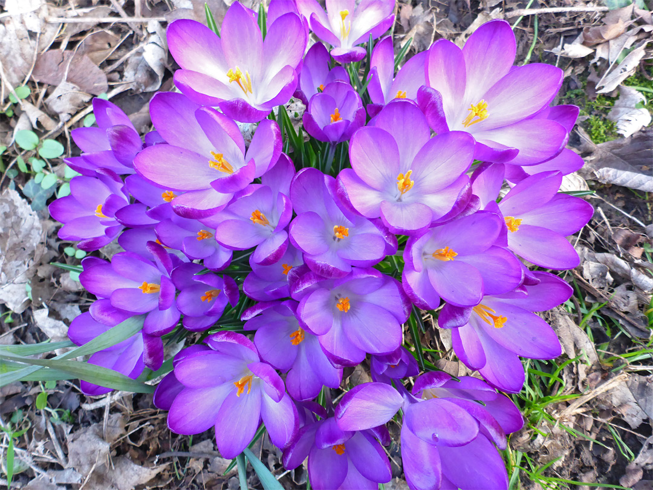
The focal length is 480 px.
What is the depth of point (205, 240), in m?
0.209
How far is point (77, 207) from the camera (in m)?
0.244
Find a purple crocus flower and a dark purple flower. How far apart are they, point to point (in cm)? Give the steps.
Purple crocus flower: at (204, 154), depth ≈ 20.5 cm
Dark purple flower: at (494, 97), depth ≈ 19.8 cm
Difference across the image ≈ 12.3 cm
Depth difference = 20.5 - 19.8 = 0.7 cm
Distance = sqrt(difference across the image^2 + depth difference^2) = sqrt(12.3^2 + 0.7^2) = 12.3 cm
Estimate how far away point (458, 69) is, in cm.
19.0
